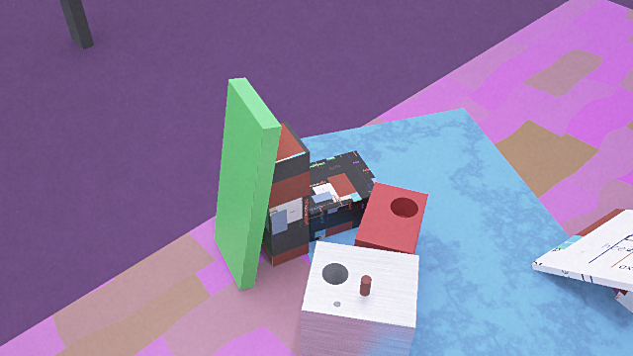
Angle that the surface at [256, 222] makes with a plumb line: 0°
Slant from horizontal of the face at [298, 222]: 90°
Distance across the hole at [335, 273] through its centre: 2 cm
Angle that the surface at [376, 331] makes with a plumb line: 0°
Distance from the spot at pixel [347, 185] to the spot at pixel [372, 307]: 17 cm
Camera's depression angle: 44°
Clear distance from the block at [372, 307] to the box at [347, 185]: 6 cm
